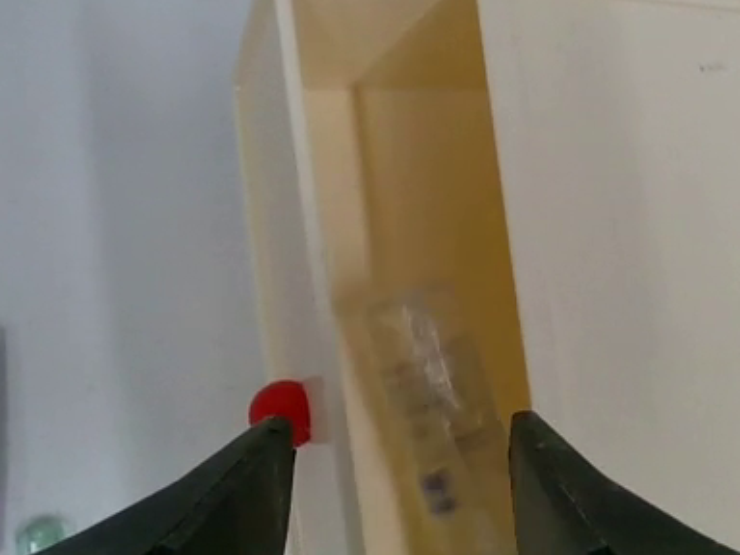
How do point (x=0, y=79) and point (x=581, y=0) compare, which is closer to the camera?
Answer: point (x=581, y=0)
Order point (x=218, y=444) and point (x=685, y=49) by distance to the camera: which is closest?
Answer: point (x=685, y=49)
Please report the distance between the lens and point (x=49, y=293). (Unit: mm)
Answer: 384mm
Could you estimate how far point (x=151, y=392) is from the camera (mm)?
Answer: 390mm
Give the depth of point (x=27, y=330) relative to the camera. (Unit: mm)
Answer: 379mm
